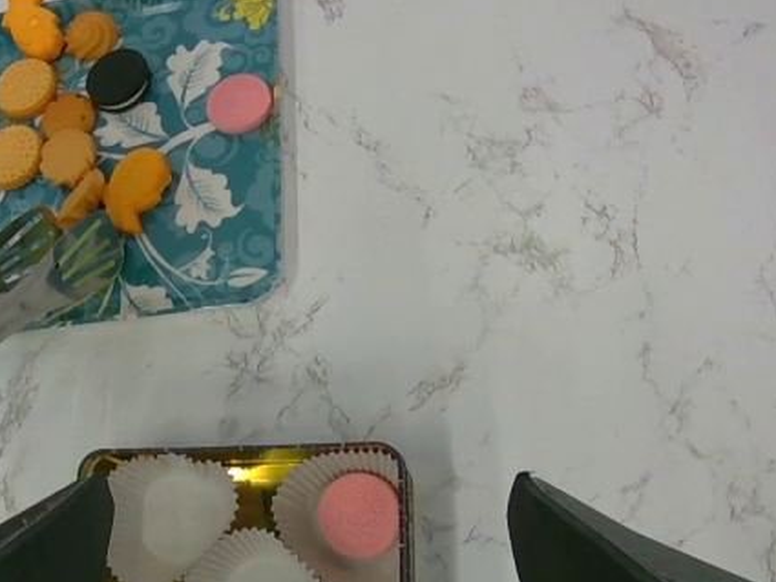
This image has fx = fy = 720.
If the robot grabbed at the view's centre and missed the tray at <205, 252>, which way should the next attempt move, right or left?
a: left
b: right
a
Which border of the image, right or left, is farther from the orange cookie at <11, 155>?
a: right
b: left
a
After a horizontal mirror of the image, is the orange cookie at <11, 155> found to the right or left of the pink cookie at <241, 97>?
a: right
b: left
a
